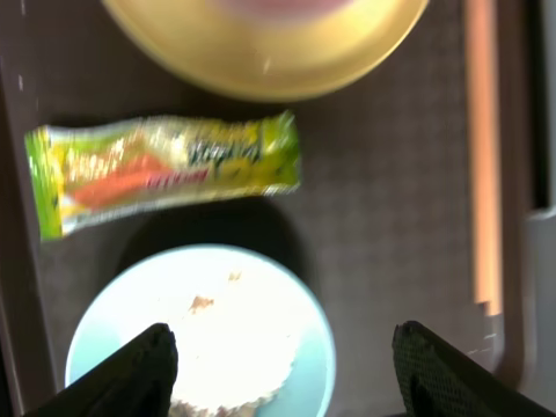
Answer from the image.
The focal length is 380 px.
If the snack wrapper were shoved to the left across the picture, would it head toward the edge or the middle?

the edge

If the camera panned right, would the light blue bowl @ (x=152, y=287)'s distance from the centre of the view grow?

yes

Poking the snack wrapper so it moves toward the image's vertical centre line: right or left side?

left

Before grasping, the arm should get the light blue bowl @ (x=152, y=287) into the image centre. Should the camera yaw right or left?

left

